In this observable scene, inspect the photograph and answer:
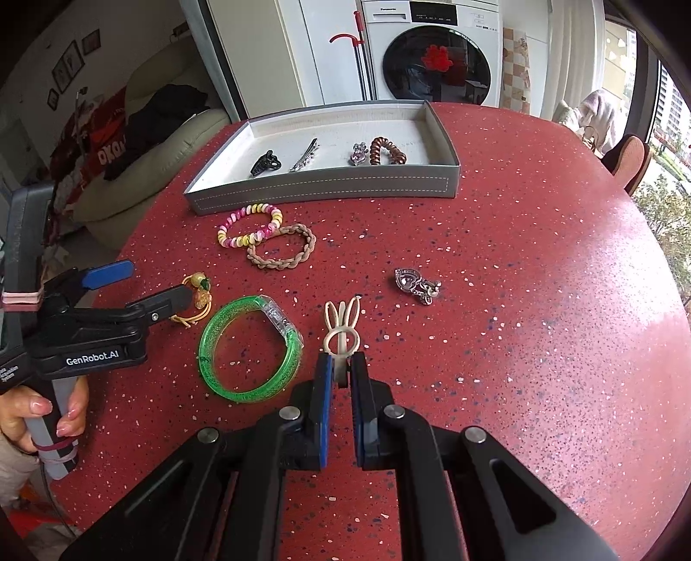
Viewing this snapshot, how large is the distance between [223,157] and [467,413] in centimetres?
39.5

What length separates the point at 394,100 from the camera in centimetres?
30.9

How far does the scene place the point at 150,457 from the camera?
0.136 m

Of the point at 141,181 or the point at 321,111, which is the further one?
the point at 141,181

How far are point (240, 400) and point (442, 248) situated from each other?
0.586 ft

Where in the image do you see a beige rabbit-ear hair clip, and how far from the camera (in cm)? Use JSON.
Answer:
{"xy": [341, 328], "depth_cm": 13.8}

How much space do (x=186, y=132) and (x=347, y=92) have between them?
2.519 ft

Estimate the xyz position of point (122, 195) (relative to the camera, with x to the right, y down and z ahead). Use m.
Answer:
(-0.947, -0.438, 0.818)

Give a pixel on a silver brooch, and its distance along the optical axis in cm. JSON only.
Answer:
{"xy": [415, 282], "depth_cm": 17.4}

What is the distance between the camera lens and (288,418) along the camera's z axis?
0.071 meters

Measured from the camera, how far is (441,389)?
0.458 feet

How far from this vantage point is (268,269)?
0.211m

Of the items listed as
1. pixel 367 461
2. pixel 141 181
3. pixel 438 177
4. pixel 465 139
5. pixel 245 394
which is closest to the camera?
pixel 367 461

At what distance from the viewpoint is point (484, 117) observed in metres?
0.325

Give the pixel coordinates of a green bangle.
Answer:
[246, 345]

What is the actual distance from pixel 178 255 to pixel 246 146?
228 mm

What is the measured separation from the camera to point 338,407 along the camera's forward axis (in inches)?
5.71

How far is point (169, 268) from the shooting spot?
24.0 cm

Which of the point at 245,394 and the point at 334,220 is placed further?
the point at 334,220

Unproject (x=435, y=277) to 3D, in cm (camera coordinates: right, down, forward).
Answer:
(6.9, -1.2, 18.0)
